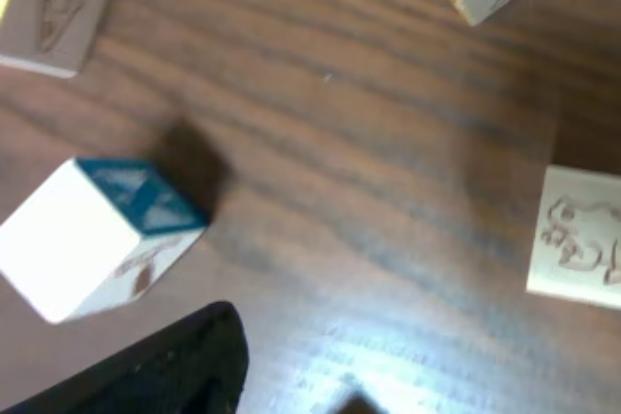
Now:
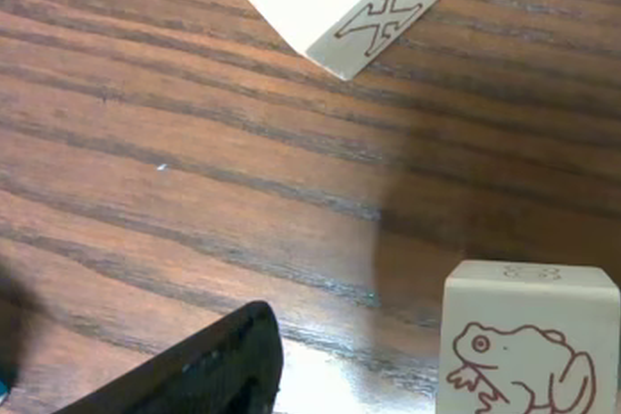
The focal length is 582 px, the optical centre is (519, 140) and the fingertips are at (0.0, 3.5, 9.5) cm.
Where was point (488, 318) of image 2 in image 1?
[575, 194]
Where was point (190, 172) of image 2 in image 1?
[347, 83]
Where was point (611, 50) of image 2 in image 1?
out of view
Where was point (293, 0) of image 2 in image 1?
out of view
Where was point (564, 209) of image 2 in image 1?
out of view
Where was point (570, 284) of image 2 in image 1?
out of view
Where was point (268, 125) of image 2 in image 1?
[409, 54]
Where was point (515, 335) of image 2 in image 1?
[591, 212]
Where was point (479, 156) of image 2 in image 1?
[566, 94]
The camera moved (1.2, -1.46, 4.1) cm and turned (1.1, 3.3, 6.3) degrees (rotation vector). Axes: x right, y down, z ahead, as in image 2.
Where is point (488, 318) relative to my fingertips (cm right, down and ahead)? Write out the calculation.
Match in image 1: (575, 194)
Lens distortion: small
With the camera's turn undone = (575, 194) rotated by (-1.1, -3.3, -6.3) degrees = (548, 200)
Parallax in y = 200 - 318 = -118 px
Pixels from centre = 200 - 140 = 60 px
Depth = (focal length * move down - pixels from centre * move ahead) / parallax = (582 * (-1.46) - 60 * 4.1) / (-118) = (-849.72 - 246) / (-118) = -1095.72 / (-118) = 9.3 cm
Right of the camera = (x - centre x) * depth / focal length = (488 - 519) * 9.3 / 582 = -0.5 cm
Down from the camera = (y - centre y) * depth / focal length = (318 - 140) * 9.3 / 582 = 2.8 cm
Offset = (right, down, depth) - fingertips = (-0.5, 2.8, 9.3) - (0.0, 3.5, 9.5) = (-0.5, -0.7, -0.2) cm
Is that point where the fingertips would close? yes
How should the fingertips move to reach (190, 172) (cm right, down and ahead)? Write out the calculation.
Match in image 1: (347, 83)
Lens distortion: small
With the camera's turn undone = (347, 83) rotated by (-1.1, -3.3, -6.3) degrees = (305, 115)
Parallax in x = 305 - 190 = 115 px
Pixels from centre = 305 - 519 = -214 px
Depth = (focal length * move right - pixels from centre * move ahead) / parallax = (582 * 1.2 - (-214) * 4.1) / 115 = (698.4 - (-877.4)) / 115 = 1575.8 / 115 = 13.7 cm
Right of the camera = (x - centre x) * depth / focal length = (190 - 519) * 13.7 / 582 = -7.7 cm
Down from the camera = (y - centre y) * depth / focal length = (172 - 140) * 13.7 / 582 = 0.8 cm
Offset = (right, down, depth) - fingertips = (-7.7, 0.8, 13.7) - (0.0, 3.5, 9.5) = (-7.7, -2.7, 4.2) cm
Is that point where the fingertips would close? no
